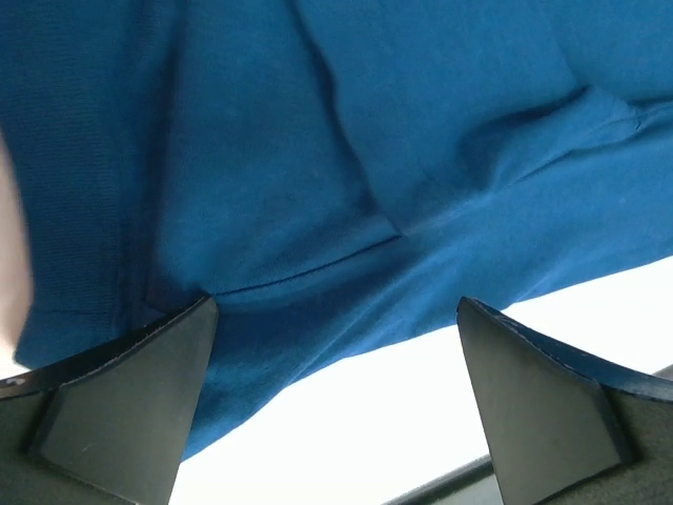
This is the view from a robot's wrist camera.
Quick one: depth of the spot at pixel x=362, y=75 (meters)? About 0.130 meters.
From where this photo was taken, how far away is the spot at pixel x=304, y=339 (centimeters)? About 15.4 centimeters.
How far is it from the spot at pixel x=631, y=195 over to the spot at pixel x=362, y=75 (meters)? About 0.161 meters.
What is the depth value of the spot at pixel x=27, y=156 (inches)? About 4.2 inches.
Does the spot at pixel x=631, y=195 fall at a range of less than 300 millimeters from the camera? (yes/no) Yes.
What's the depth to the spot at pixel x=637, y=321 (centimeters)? About 29.2 centimeters.
